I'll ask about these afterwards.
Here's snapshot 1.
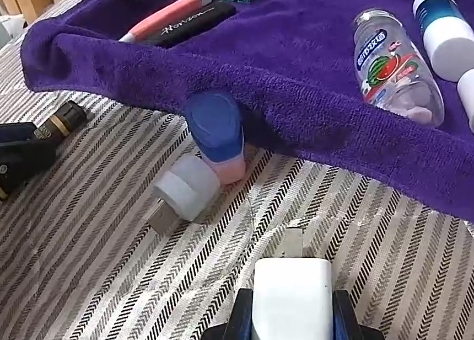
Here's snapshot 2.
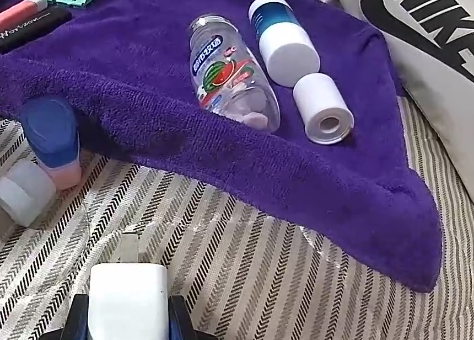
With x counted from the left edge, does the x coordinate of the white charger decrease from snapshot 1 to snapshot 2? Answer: yes
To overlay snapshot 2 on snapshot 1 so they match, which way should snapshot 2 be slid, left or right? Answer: right
